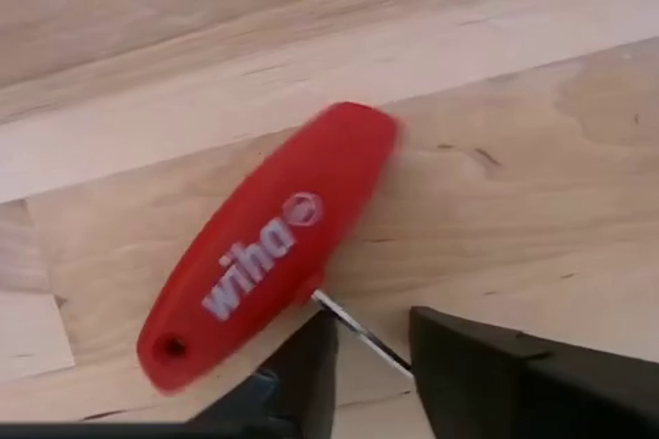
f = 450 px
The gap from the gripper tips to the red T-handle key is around 3.5 cm.
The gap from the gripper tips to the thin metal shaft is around 1.5 cm.
